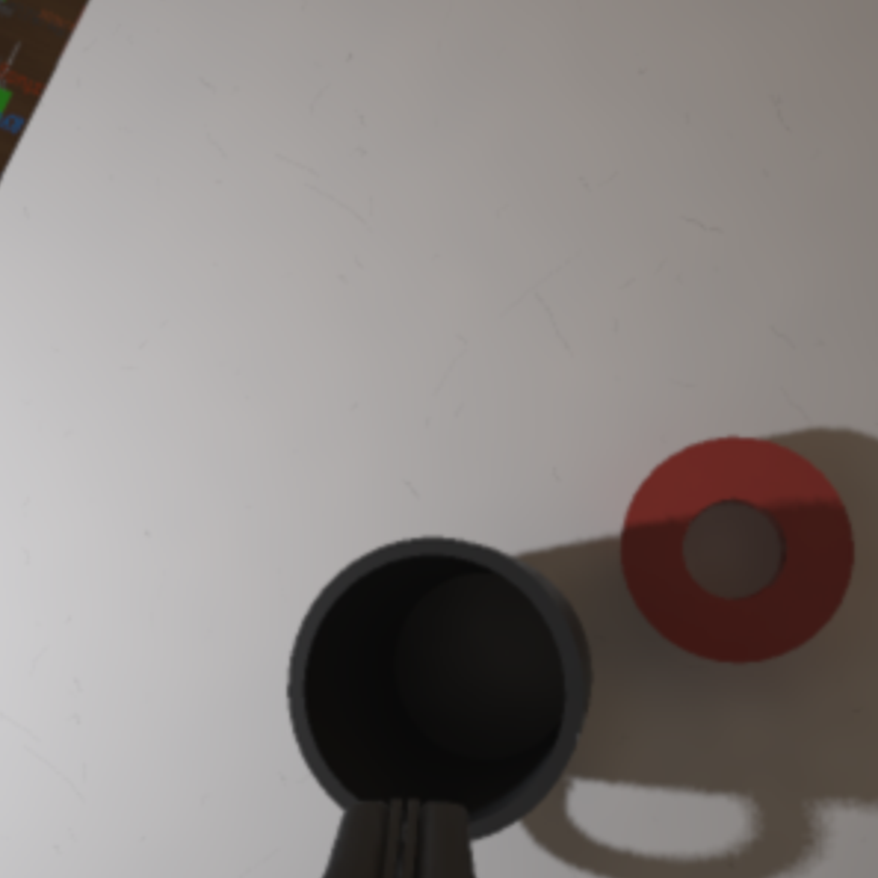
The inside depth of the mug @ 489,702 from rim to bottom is 74 millimetres.
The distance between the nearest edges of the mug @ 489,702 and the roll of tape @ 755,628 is 18 millimetres.
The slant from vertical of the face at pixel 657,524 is 90°.
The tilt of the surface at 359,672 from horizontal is 86°.
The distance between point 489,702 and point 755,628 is 91 millimetres.
